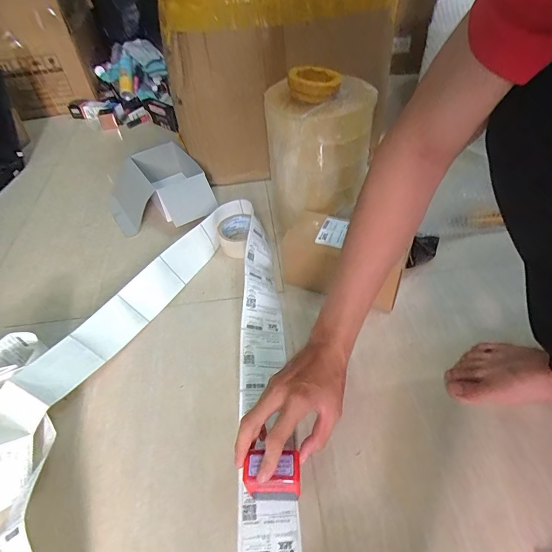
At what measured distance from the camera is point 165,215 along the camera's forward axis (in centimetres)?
85.7

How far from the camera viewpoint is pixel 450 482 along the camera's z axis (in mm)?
474

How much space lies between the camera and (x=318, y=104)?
58.1 cm

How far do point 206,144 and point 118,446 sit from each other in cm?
65.7

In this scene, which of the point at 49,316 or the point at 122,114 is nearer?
the point at 49,316

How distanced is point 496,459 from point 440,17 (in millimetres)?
931

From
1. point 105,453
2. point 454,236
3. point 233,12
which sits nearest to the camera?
point 105,453

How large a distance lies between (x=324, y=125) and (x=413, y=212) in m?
0.238

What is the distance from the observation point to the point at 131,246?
82.9 cm

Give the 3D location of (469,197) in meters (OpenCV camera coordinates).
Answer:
(0.383, -0.155, 0.732)

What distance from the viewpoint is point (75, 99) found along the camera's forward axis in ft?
4.545

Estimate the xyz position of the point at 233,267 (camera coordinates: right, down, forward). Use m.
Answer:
(-0.086, -0.018, 0.754)

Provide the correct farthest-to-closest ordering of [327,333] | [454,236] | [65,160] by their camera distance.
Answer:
1. [65,160]
2. [454,236]
3. [327,333]

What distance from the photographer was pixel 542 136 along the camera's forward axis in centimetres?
27.8

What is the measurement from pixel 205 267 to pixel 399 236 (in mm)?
452

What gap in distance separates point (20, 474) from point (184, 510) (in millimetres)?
214

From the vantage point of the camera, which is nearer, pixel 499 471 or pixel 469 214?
pixel 499 471

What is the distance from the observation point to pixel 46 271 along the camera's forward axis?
0.770 meters

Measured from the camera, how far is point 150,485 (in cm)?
49.4

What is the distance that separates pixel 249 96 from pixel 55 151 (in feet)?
2.258

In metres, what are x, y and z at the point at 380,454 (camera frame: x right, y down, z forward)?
(0.142, 0.242, 0.504)

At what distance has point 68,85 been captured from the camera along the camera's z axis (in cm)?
132.7
